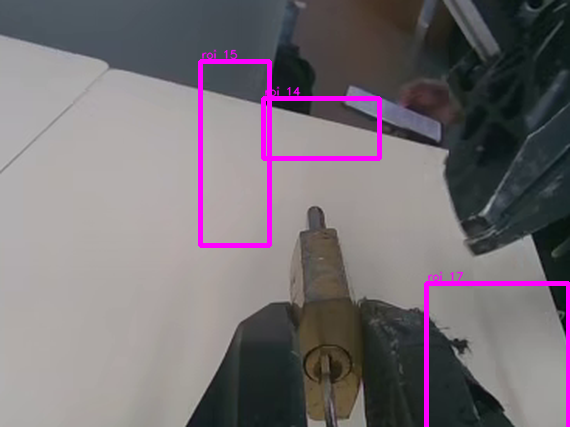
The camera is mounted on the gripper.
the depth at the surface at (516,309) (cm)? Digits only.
39.3
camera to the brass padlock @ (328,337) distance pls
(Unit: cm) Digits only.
9.6
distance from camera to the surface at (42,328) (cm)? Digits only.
29.8
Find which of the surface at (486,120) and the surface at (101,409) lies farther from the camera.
surface at (101,409)
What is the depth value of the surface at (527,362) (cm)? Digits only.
35.3
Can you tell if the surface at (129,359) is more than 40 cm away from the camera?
No.
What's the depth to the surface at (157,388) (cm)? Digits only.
28.3
